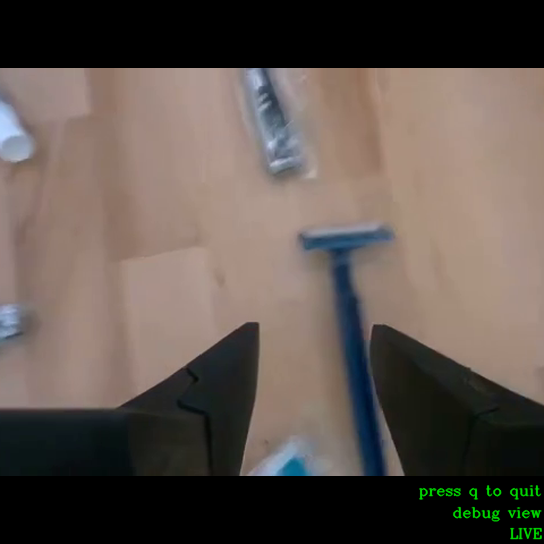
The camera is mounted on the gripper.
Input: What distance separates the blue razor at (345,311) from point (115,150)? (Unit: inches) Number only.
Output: 5.4
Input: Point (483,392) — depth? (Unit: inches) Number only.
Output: 2.5
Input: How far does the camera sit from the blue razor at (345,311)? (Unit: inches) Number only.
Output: 6.5
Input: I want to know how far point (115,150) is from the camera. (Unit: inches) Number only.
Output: 7.3
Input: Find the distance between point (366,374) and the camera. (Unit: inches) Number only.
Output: 6.3
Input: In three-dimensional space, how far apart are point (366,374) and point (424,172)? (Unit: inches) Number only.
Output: 3.9
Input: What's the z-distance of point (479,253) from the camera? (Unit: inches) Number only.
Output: 6.6
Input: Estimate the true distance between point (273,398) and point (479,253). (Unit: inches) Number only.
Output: 4.6
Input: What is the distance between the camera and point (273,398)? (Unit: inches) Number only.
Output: 6.5
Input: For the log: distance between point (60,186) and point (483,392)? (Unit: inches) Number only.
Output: 7.7
